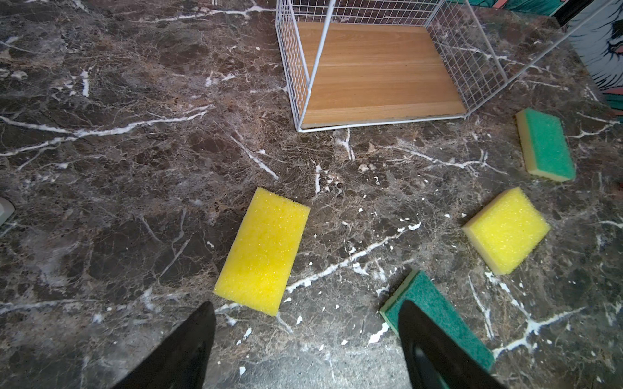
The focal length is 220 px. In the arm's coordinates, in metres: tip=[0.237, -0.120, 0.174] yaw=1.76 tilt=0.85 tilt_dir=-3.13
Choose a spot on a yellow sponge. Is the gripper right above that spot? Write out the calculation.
Yellow sponge: at (254, 276)
Going straight down, the gripper lands at: (276, 294)
Offset right in the picture: about -0.023 m
Offset up in the picture: about 0.016 m
Picture right, in the arm's axes = (cos(yaw), sin(yaw)) = (cos(1.76), sin(1.76)) = (-0.188, 0.982)
Picture up, in the arm's axes = (-sin(yaw), cos(yaw)) = (-0.982, -0.188)
Move = offset right * picture right + offset up * picture up = -0.023 * (-0.188, 0.982) + 0.016 * (-0.982, -0.188) = (-0.011, -0.026) m
New position = tip + move = (0.237, -0.120) + (-0.011, -0.026) = (0.226, -0.146) m
Length of the move = sqrt((-0.011)^2 + (-0.026)^2) = 0.028 m
Lined up (within 0.02 m)? 0.028 >= 0.02, so no
